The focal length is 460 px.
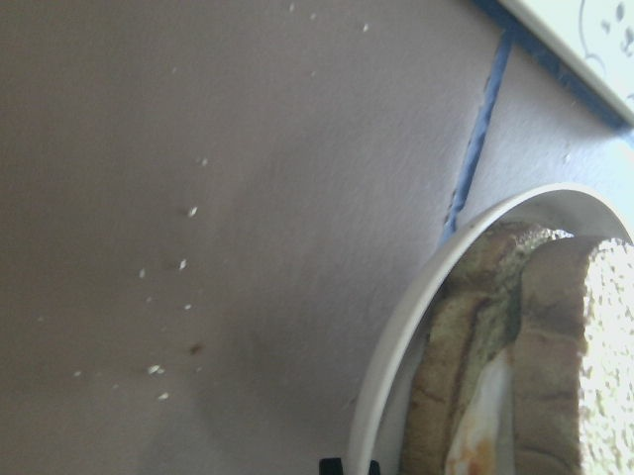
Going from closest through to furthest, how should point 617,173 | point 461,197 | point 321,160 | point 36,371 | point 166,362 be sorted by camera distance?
point 36,371
point 166,362
point 321,160
point 461,197
point 617,173

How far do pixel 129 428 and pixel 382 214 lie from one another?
13.5cm

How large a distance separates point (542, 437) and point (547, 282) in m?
0.049

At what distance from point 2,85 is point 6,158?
0.071 feet

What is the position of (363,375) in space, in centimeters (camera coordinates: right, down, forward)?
(2.1, 6.4, 21.7)

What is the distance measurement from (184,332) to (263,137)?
80 millimetres

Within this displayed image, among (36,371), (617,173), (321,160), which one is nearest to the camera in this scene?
(36,371)

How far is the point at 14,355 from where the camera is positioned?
0.143 meters

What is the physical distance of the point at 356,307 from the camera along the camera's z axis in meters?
0.211

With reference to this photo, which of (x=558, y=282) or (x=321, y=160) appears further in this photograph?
(x=321, y=160)

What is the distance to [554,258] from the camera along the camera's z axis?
0.514 ft

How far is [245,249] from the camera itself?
0.180m

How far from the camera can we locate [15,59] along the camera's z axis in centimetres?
13.7

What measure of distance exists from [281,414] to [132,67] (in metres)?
0.146

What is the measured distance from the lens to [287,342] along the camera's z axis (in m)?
0.194

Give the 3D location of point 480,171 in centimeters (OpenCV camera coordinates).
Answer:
(8.7, -3.7, 24.6)

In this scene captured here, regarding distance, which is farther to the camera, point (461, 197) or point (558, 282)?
point (461, 197)

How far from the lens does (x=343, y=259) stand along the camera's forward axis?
20.5 cm

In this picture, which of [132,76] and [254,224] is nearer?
[132,76]

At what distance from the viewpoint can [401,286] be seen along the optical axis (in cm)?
22.5

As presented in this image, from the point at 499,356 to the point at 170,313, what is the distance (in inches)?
4.55

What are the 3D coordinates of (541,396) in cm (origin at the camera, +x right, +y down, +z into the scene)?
(6.9, 4.9, 14.3)

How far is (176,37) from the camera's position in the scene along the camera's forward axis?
16.0 centimetres
